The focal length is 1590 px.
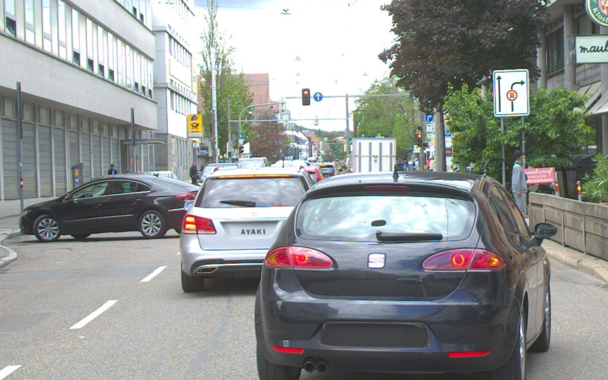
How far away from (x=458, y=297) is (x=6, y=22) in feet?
130

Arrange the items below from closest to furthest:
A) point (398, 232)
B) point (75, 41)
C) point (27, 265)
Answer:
1. point (398, 232)
2. point (27, 265)
3. point (75, 41)

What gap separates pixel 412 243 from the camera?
9.53 meters

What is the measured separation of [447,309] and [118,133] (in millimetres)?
67653

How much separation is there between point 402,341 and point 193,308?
26.0 ft

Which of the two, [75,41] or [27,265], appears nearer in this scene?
[27,265]

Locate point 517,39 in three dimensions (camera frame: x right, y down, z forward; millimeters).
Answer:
(6207, -4351, 46015)

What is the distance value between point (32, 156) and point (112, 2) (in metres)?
15.7

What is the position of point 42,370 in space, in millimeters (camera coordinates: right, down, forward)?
(-2012, 1377, 12282)

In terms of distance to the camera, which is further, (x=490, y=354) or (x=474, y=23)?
(x=474, y=23)

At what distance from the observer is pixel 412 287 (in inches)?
371

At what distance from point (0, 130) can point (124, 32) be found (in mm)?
24635

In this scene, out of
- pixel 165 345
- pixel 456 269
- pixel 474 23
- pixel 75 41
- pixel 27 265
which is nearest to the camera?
pixel 456 269

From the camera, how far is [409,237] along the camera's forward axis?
33.2 feet

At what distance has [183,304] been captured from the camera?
17.8 meters

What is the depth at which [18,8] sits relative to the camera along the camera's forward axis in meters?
49.0

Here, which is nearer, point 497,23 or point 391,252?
point 391,252

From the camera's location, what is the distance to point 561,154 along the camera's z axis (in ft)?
136

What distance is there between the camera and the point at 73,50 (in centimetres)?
5909

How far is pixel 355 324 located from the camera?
944cm

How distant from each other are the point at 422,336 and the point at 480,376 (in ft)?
1.45

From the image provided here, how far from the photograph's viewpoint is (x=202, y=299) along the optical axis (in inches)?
723

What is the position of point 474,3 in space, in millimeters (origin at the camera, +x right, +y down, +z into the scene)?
(5345, -5799, 49650)
